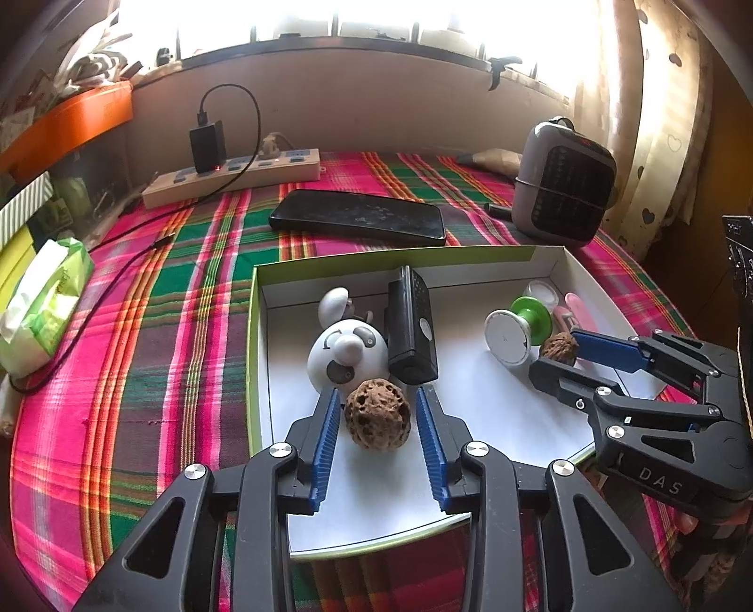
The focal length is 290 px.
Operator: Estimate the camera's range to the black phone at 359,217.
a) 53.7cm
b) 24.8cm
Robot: b
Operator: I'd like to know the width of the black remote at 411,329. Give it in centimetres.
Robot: 2.6cm.
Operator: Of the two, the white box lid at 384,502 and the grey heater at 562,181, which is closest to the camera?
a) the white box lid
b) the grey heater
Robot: a
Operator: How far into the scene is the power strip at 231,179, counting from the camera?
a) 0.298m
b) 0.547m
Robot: a
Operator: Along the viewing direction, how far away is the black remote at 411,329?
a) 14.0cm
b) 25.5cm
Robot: a
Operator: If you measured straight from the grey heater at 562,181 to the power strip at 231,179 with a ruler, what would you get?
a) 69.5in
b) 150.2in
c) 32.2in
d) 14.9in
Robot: d
